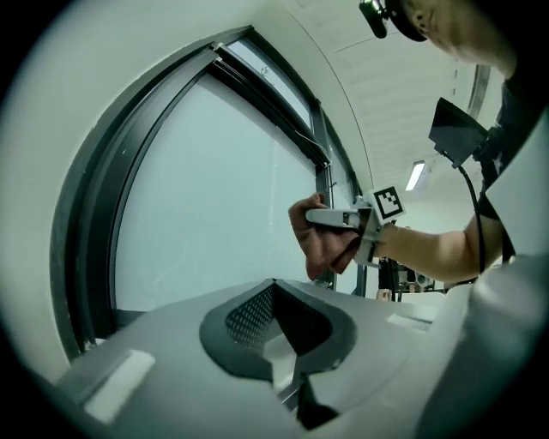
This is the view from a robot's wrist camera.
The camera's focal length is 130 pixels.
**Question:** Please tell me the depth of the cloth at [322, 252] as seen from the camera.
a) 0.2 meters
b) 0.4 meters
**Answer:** a)

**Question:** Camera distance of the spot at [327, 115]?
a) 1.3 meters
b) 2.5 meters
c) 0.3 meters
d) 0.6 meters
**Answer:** a)

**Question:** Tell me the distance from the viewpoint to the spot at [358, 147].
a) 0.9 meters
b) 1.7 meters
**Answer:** b)

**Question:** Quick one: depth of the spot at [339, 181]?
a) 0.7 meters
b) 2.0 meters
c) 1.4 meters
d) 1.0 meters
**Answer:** c)

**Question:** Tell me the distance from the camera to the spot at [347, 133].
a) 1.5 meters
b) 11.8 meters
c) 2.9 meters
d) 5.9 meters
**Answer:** a)

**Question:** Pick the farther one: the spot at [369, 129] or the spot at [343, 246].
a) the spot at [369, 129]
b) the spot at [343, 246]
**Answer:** a)

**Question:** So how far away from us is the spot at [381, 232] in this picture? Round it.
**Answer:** 0.2 meters

